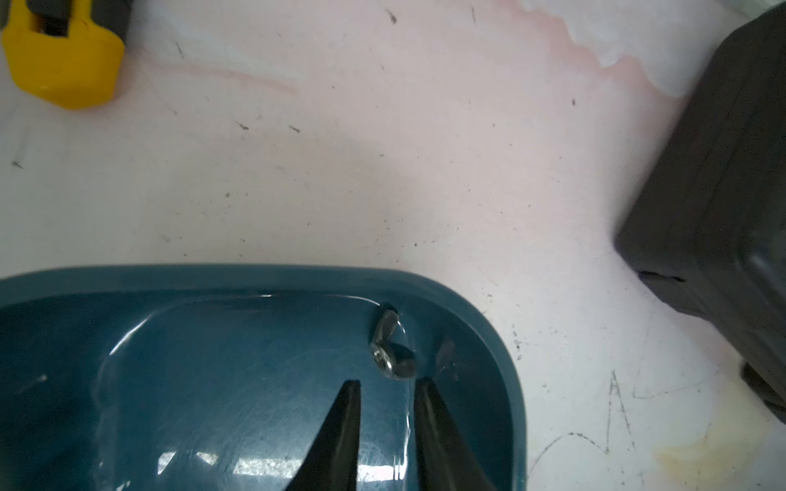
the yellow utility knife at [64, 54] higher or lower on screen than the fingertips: higher
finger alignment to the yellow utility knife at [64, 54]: left: 11.7 cm, up: 9.9 cm
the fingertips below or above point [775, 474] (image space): above
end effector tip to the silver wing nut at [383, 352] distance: 3.5 cm
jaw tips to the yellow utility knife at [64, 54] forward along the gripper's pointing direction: 5.4 cm
